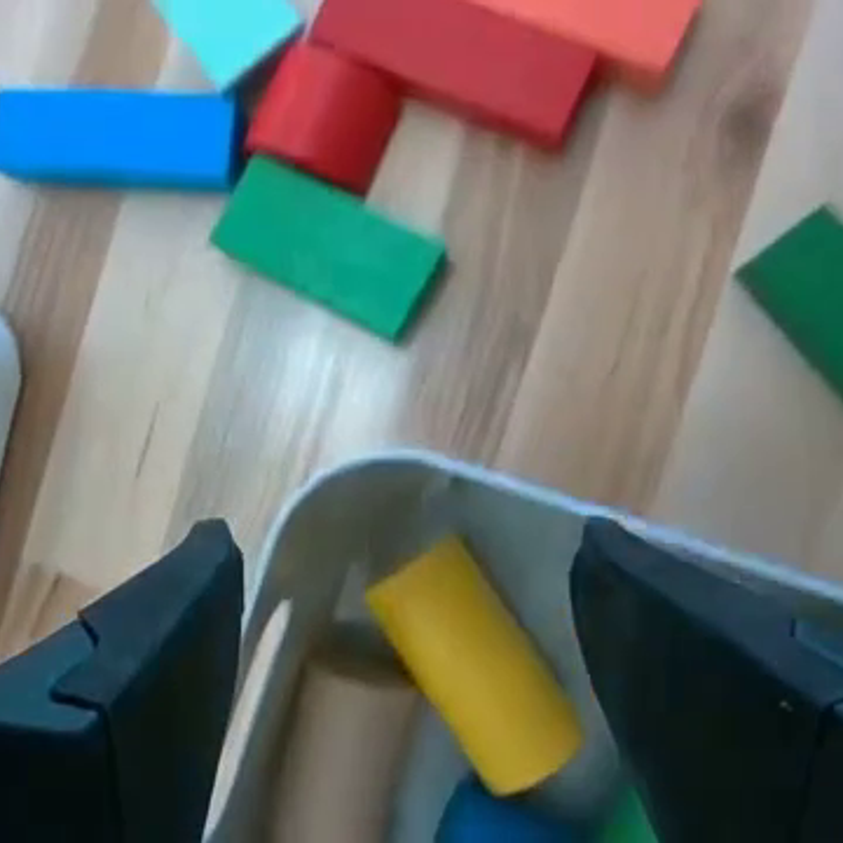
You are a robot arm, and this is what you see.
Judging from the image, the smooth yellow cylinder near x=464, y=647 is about 60 millimetres long.
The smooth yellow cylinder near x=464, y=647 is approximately 28 millimetres in width.
